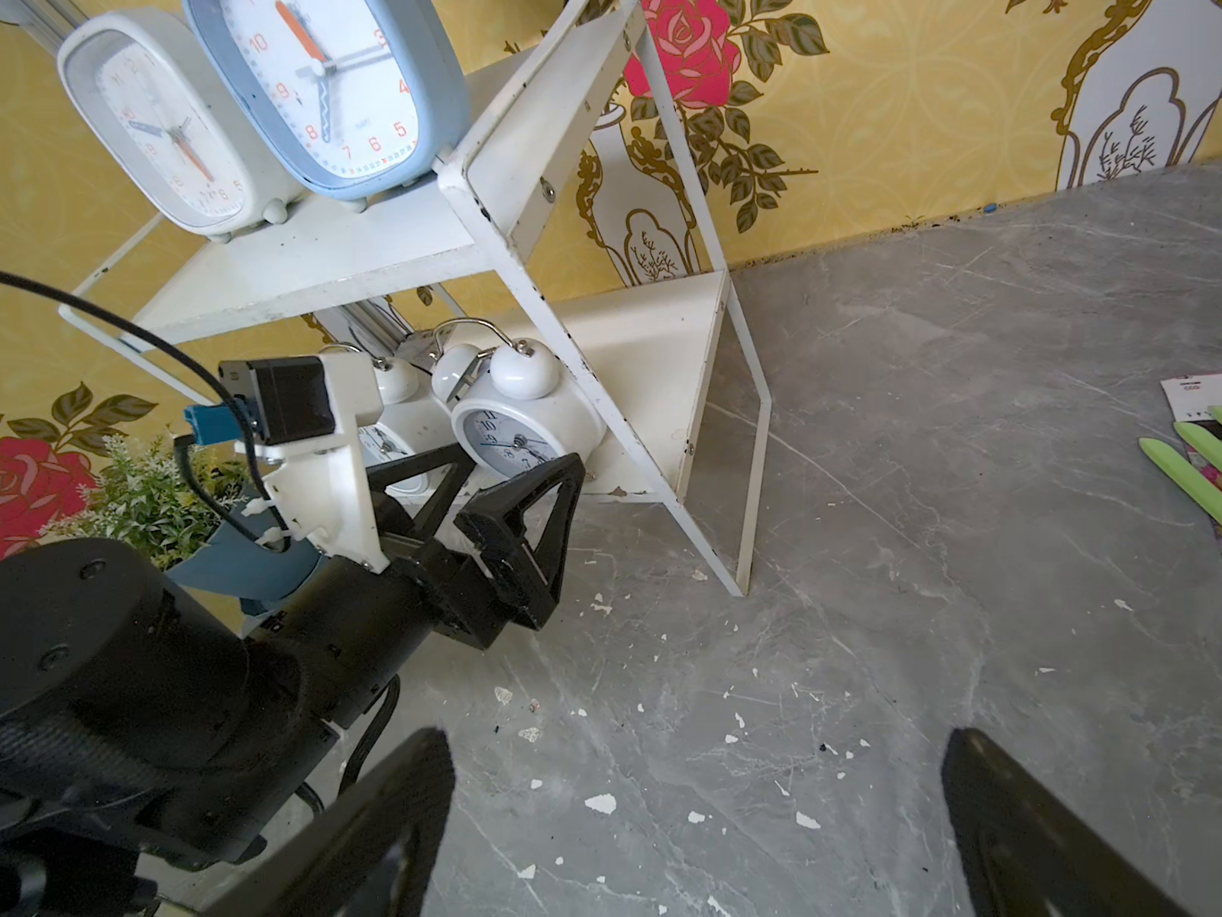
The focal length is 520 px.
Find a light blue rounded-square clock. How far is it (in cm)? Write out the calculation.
Location: (341, 74)
Edge pixels: (237, 100), (469, 100)
Size in pixels = 469 - 237 = 232 px
Actual size ≈ 10.0 cm
Distance = focal length × actual size / size in pixels = 520 × 10.0 / 232 = 22.4 cm
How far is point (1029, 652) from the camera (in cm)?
35.4
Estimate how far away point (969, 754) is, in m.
0.087
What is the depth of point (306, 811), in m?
0.366
